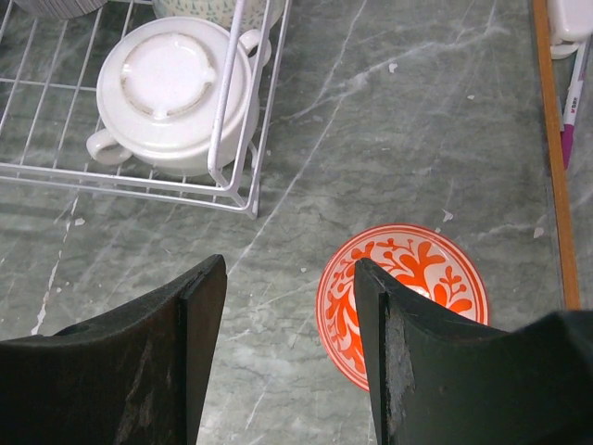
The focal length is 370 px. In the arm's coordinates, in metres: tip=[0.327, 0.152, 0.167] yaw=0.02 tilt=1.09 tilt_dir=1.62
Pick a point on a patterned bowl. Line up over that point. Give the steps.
Patterned bowl: pixel (424, 261)
Where the gripper would land: (308, 278)
Offset right in the image ≈ 0.088 m
Offset up in the image ≈ 0.010 m
Image right, in the arm's axes = (cos(yaw), sin(yaw)) = (cos(0.02), sin(0.02)) = (1.000, 0.020)
Image up, in the arm's axes = (-sin(yaw), cos(yaw)) = (-0.020, 1.000)
Move = offset right × image right + offset up × image up = 0.088 × (1.000, 0.020) + 0.010 × (-0.020, 1.000) = (0.088, 0.012) m
Target = tip + move = (0.327, 0.152) + (0.088, 0.012) = (0.415, 0.164) m
Length of the move = √(0.088² + 0.012²) = 0.089 m
Lined up before moving (within 0.02 m)? 0.089 ≥ 0.02, so no
